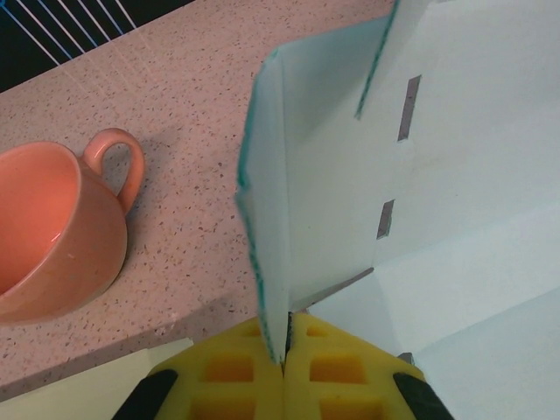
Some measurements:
**I'd like the distance from the camera to the spot at (65, 108). [millimetres] A rough figure will do. Reply in plain English.**
Somewhere near 382 mm.

**Need the closer of the spot at (500, 33) and the spot at (59, 339) to the camera. Reply in plain English.**
The spot at (500, 33) sits closer.

**Which one is less deep in the scene, the spot at (123, 31) or the spot at (200, 276)? Reply in plain English.**
The nearer one is the spot at (200, 276).

